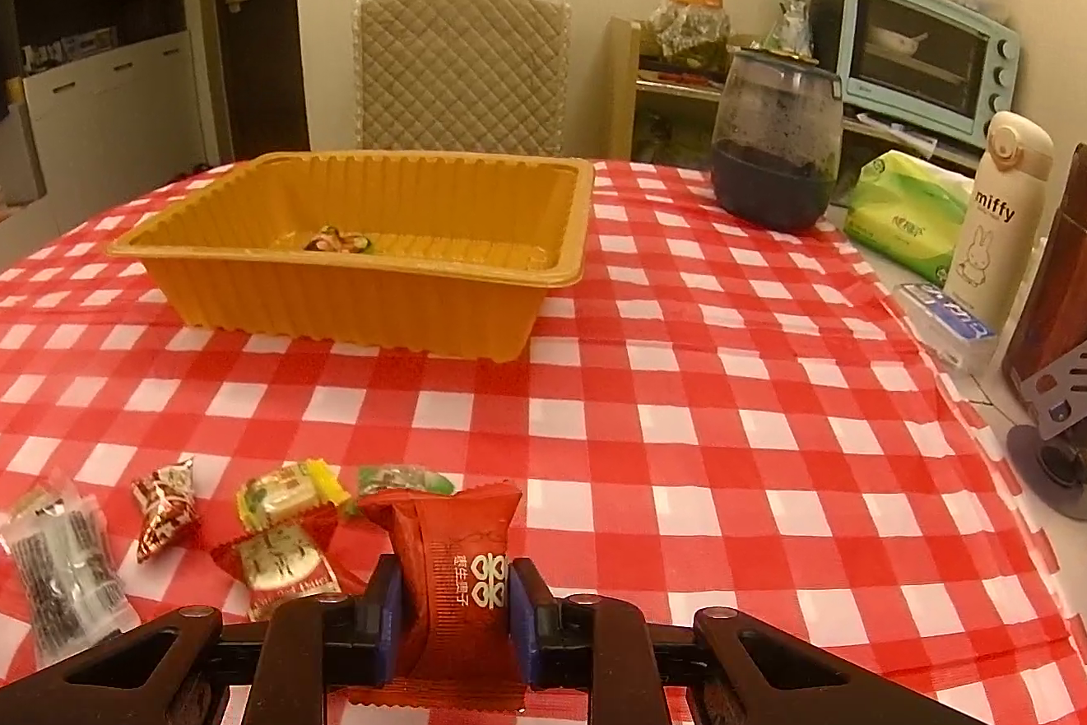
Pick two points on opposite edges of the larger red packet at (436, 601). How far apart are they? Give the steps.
True size ~ 4.8 cm
Edge pixels: (436, 494), (436, 703)
Size in pixels = 703 - 494 = 209 px
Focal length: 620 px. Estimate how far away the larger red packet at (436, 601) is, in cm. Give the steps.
Depth = focal length * true size / size in pixels = 620 * 4.8 / 209 = 14.2 cm
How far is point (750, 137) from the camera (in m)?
0.459
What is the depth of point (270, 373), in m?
0.327
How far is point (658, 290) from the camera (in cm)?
39.3
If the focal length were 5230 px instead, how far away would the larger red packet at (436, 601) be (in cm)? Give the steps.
Depth = focal length * true size / size in pixels = 5230 * 4.8 / 209 = 120.1 cm
